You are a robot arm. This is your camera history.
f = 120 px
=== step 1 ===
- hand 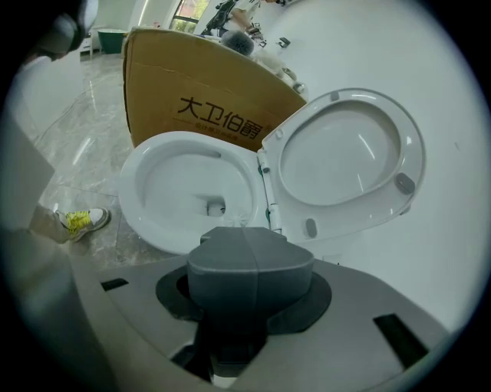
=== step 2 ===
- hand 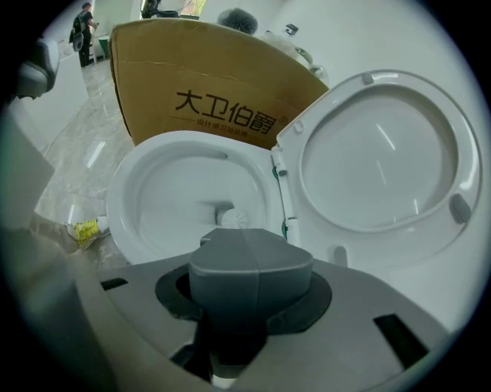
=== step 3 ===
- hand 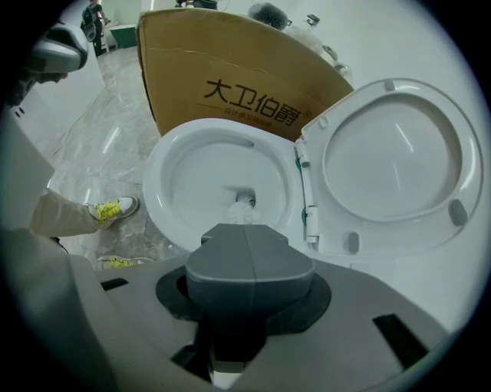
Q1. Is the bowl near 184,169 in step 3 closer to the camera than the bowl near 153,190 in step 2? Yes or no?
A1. no

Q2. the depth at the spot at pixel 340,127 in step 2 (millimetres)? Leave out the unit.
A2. 178

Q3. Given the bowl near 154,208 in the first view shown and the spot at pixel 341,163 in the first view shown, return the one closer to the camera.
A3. spot at pixel 341,163 in the first view shown

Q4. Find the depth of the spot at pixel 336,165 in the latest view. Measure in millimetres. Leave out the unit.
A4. 232

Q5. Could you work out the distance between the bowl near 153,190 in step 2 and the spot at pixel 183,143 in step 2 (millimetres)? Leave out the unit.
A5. 150

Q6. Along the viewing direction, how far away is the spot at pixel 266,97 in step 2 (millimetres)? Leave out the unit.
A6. 294

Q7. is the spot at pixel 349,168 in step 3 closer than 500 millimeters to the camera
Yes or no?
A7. yes

